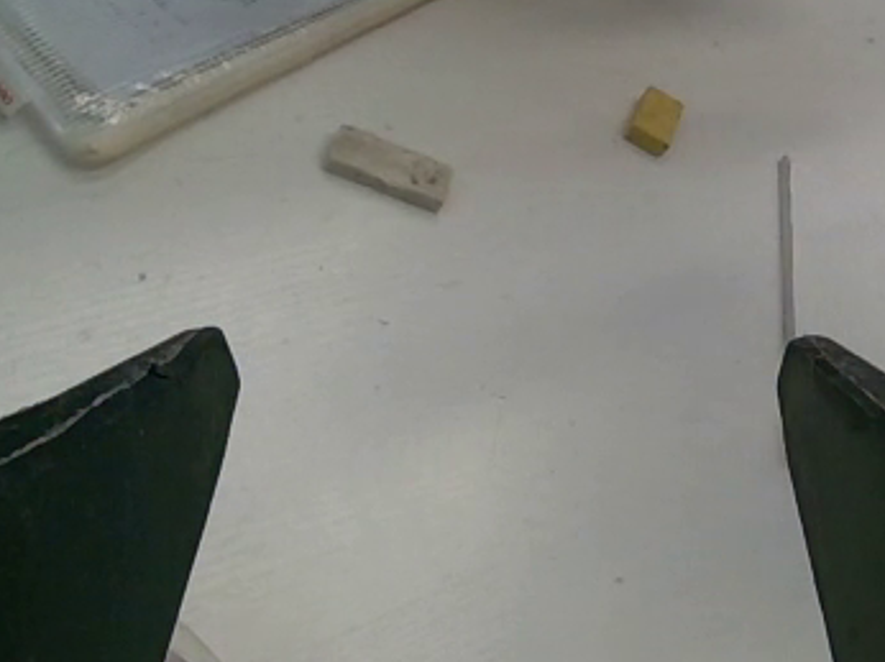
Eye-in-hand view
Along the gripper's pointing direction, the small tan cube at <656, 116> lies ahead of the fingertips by thirty centimetres.
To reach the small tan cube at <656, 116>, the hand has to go right.
